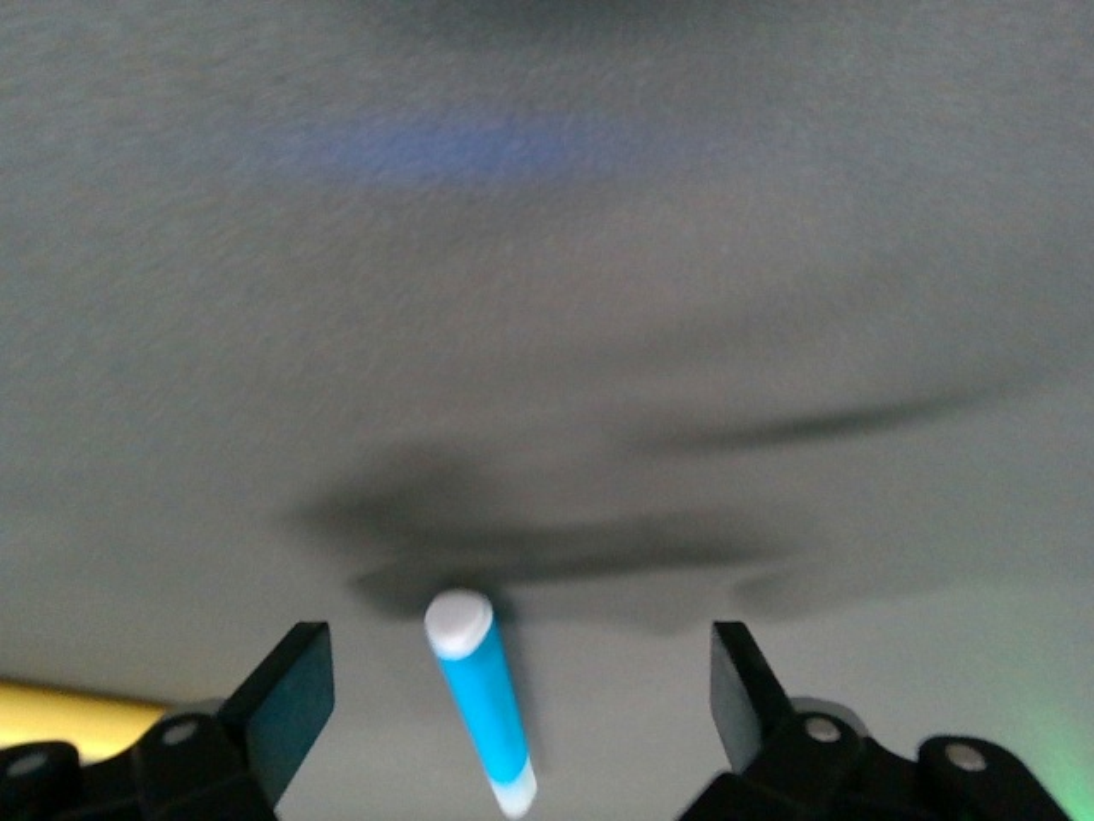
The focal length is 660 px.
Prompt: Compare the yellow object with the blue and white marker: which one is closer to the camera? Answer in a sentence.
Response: Pretty sure it's the blue and white marker.

